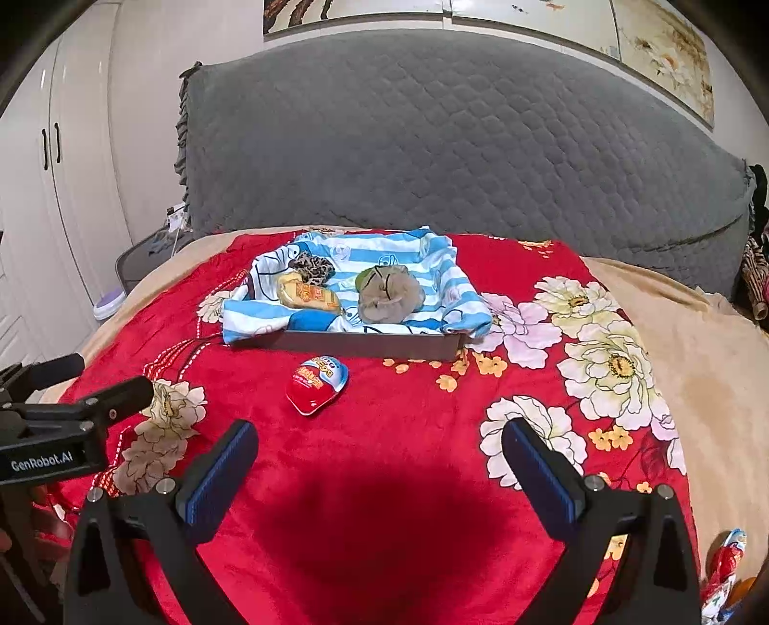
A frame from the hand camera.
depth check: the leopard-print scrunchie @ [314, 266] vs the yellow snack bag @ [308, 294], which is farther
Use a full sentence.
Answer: Comparing how far the leopard-print scrunchie @ [314, 266] and the yellow snack bag @ [308, 294] are from the camera, the farther is the leopard-print scrunchie.
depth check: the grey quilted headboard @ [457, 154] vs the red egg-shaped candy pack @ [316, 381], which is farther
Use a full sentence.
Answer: Comparing how far the grey quilted headboard @ [457, 154] and the red egg-shaped candy pack @ [316, 381] are from the camera, the farther is the grey quilted headboard.
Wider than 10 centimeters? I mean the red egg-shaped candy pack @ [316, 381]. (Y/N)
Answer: N
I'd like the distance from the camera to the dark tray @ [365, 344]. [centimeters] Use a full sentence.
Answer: The camera sees the dark tray @ [365, 344] at a depth of 33.6 centimeters.
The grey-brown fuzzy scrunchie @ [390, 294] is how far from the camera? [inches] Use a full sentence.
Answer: Measured from the camera, the grey-brown fuzzy scrunchie @ [390, 294] is 14.9 inches away.
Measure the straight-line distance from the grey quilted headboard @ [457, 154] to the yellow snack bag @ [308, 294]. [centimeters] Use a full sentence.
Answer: The 3D distance between the grey quilted headboard @ [457, 154] and the yellow snack bag @ [308, 294] comes to 52.0 centimeters.
